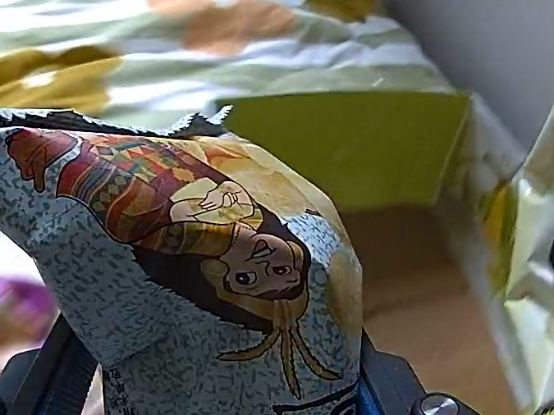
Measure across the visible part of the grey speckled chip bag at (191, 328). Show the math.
Real span ≈ 5.8 cm
Opposite edges: (102, 374), (352, 248)
Span in pixels = sqrt((352 - 102)^2 + (374 - 248)^2) = 280 px
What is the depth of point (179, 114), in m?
0.85
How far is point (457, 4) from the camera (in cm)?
110.3
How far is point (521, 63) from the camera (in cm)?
90.8
